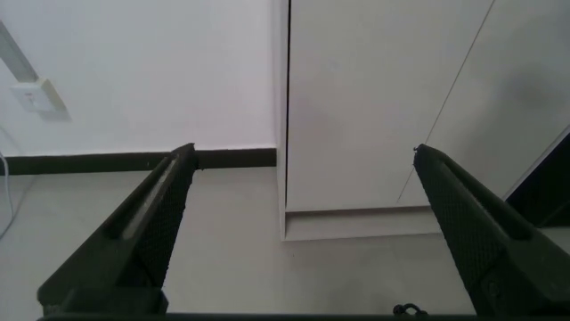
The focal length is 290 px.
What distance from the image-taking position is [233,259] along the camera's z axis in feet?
2.022

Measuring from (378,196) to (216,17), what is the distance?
0.446 m

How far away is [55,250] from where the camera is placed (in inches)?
24.61

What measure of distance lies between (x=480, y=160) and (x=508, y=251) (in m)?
0.497

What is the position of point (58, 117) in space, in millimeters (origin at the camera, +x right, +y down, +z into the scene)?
(-505, -107, 648)

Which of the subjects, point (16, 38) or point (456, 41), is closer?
point (456, 41)

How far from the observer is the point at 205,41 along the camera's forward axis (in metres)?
0.556

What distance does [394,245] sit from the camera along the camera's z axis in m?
0.648

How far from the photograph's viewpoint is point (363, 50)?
1.098ft

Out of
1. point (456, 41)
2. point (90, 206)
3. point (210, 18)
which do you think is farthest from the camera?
point (90, 206)

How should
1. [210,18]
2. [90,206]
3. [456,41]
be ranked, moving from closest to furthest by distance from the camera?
[456,41], [210,18], [90,206]

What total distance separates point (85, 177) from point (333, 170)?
65.5 centimetres

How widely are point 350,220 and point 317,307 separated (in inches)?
7.80

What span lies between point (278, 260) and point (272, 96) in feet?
1.169

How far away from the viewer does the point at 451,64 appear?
14.14 inches

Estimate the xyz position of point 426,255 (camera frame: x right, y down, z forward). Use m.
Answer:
(0.315, 0.200, 0.635)

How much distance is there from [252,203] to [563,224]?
715 millimetres

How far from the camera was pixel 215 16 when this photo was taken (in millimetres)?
529

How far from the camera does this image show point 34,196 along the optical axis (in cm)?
71.4

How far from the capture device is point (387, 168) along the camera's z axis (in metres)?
0.487

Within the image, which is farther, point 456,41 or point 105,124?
point 105,124

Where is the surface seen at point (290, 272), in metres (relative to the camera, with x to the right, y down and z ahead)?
(0.016, 0.223, 0.602)

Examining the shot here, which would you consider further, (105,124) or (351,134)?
(105,124)
